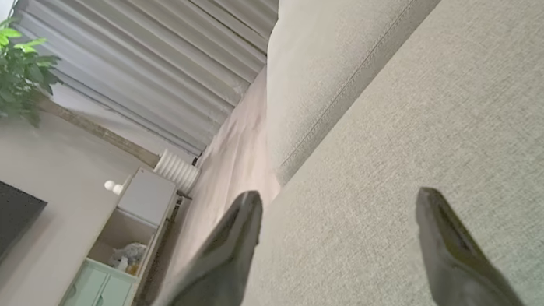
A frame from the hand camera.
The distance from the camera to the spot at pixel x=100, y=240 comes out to 2.94m.
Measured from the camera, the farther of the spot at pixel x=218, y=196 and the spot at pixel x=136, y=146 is the spot at pixel x=136, y=146.
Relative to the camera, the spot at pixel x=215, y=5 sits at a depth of 3.59m.
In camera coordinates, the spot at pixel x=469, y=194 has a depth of 0.18m.
